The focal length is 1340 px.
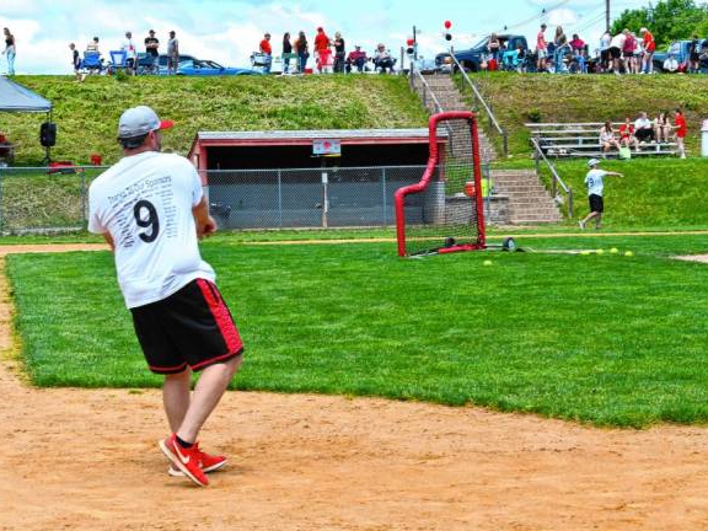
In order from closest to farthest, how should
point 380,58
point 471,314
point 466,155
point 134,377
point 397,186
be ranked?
1. point 134,377
2. point 471,314
3. point 466,155
4. point 397,186
5. point 380,58

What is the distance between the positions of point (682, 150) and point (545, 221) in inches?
390

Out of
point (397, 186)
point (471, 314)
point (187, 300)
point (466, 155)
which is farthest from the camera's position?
point (397, 186)

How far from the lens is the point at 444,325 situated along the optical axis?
1400 centimetres

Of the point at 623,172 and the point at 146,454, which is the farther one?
the point at 623,172

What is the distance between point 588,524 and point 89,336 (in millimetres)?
8783

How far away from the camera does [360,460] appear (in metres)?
7.75

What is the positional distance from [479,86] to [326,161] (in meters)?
13.9

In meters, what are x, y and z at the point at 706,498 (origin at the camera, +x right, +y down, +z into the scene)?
(1.72, 1.14, 6.57)

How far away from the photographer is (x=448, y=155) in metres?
33.3

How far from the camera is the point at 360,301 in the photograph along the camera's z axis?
1622cm

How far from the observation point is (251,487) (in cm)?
702

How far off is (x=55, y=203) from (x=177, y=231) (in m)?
31.1

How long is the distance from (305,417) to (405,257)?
42.6ft

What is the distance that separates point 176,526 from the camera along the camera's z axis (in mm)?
6038

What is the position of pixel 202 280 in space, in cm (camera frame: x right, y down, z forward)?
(-80, 8, 712)

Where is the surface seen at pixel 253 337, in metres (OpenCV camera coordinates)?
(-1.01, 0.73, 13.61)

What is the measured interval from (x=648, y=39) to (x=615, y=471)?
53770 millimetres

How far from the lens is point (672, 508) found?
6350 millimetres

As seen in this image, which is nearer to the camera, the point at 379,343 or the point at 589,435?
the point at 589,435

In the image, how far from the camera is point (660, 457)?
7679 millimetres

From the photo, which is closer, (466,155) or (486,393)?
(486,393)

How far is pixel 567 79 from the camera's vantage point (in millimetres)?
55620
